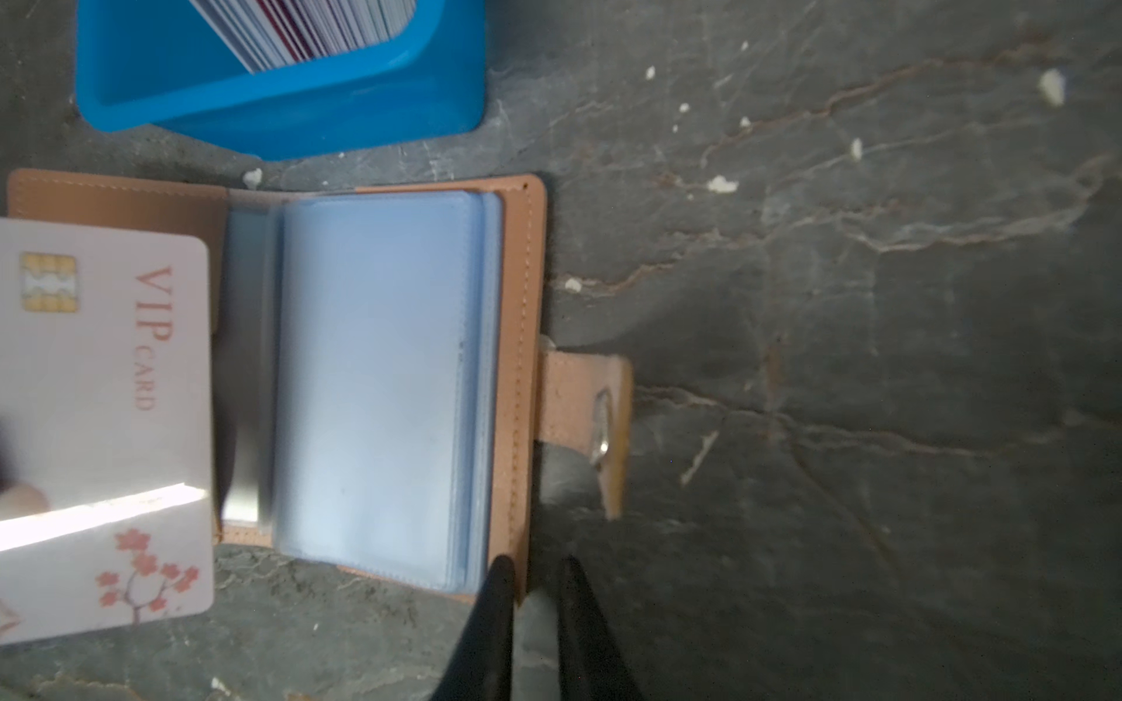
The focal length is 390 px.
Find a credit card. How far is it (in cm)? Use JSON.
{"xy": [104, 364], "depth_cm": 9.1}
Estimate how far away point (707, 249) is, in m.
0.093
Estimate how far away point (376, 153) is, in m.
0.120
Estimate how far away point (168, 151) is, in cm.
14.5
